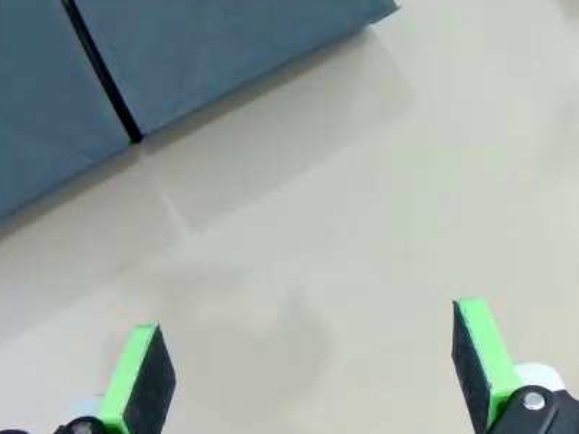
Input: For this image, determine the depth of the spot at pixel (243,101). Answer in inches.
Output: 16.1
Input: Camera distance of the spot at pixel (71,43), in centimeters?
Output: 31.7
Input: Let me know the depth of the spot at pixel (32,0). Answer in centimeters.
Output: 30.7
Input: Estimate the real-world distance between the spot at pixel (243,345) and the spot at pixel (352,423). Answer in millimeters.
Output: 105
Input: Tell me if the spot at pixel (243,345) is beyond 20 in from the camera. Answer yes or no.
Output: No.
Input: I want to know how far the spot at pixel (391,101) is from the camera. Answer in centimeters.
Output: 42.5
